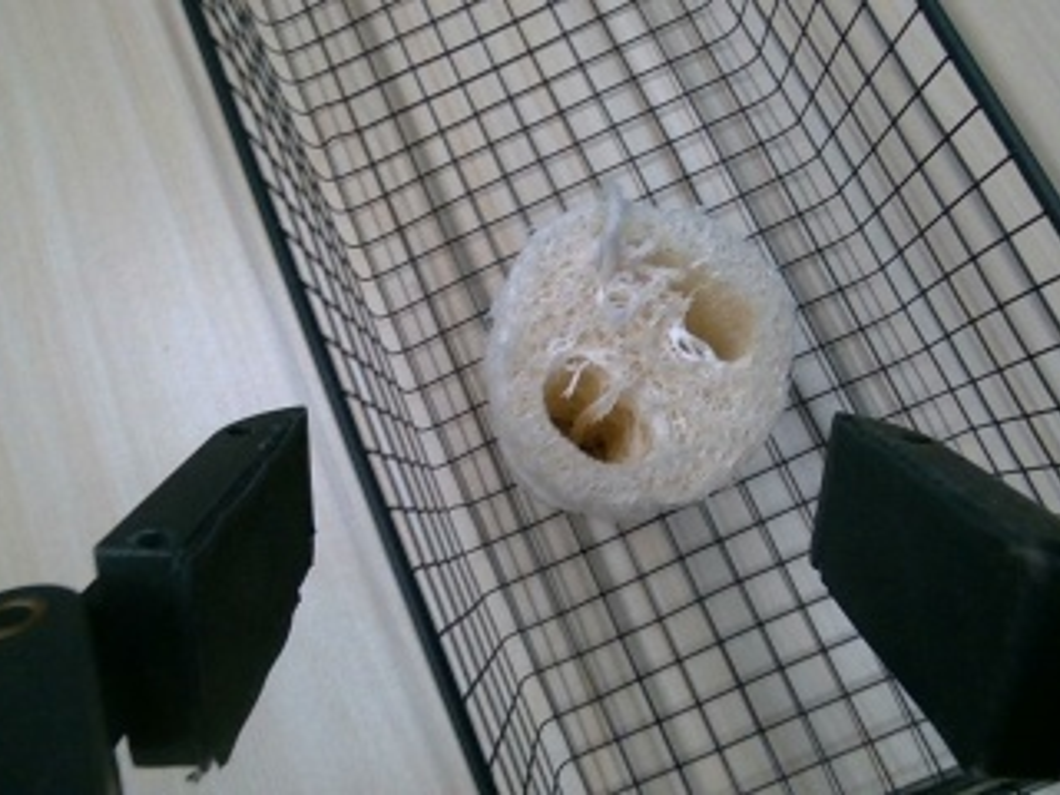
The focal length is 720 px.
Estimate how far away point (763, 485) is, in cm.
21.0
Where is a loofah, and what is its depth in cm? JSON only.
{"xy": [637, 362], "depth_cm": 14.0}
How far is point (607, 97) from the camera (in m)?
0.234
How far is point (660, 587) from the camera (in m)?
0.209
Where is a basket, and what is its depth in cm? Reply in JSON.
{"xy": [657, 667], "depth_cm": 20.6}
